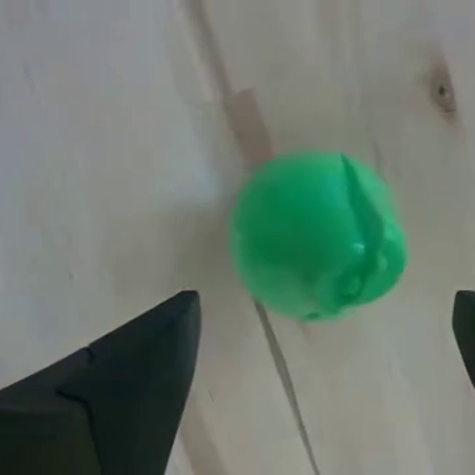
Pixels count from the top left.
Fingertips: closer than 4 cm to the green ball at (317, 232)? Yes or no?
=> Yes
